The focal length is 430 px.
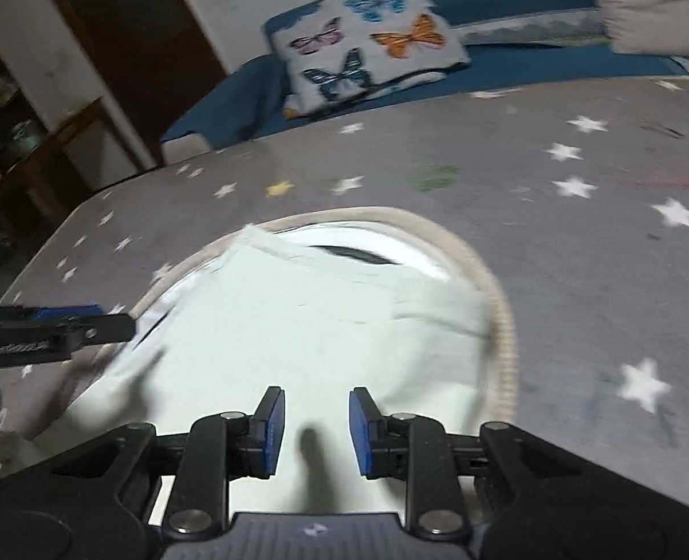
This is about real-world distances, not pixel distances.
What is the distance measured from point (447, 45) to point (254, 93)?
2.504 feet

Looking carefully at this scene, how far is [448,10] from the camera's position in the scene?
52.90 inches

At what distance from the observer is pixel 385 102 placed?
1.29 m

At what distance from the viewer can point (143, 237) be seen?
1.408 feet

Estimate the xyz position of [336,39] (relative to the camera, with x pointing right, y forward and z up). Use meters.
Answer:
(-0.016, 1.332, 0.847)

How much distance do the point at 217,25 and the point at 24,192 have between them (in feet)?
10.87

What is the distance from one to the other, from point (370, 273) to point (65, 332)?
177mm

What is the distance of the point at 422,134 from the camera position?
35.8 centimetres

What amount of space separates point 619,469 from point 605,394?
0.03m

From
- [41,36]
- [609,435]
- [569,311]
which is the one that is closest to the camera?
[609,435]

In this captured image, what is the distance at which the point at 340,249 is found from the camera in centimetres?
28.4

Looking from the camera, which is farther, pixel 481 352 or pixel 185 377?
pixel 185 377

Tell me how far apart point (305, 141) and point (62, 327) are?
0.32 metres

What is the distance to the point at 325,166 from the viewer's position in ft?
1.24

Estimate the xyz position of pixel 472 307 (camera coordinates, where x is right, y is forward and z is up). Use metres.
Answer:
(0.063, 0.205, -0.013)

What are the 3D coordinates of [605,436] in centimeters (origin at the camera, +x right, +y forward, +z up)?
(10.3, 13.6, -6.0)

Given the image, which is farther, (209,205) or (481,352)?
(209,205)

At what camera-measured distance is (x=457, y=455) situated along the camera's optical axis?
0.281ft

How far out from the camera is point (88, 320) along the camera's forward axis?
21.1 cm

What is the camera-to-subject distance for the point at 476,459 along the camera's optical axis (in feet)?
0.28

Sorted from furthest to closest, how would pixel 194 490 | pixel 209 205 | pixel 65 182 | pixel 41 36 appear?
pixel 65 182 → pixel 41 36 → pixel 209 205 → pixel 194 490

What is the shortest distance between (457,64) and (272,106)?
0.76 meters

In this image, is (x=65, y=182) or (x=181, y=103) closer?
(x=181, y=103)
